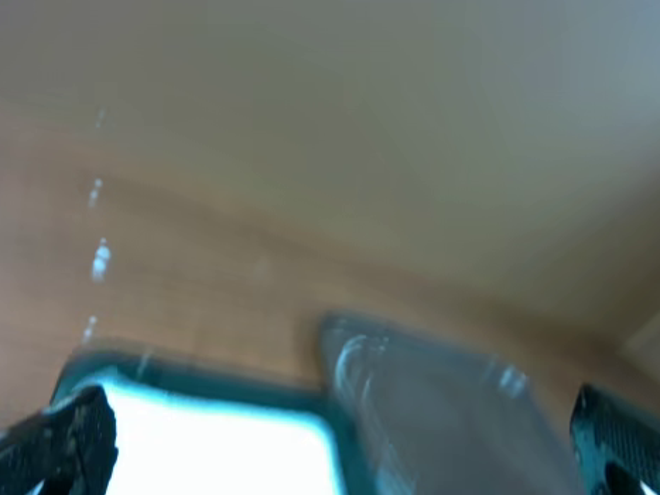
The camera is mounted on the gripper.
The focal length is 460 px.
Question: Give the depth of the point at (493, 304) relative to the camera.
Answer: about 77.7 centimeters

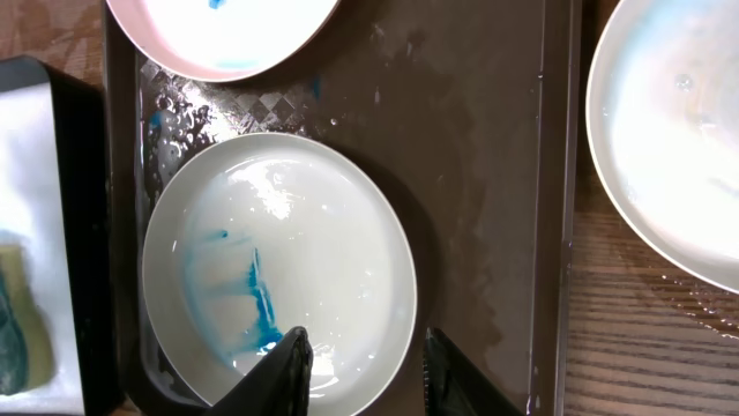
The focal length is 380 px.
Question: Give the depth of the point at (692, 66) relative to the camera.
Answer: about 18.2 centimeters

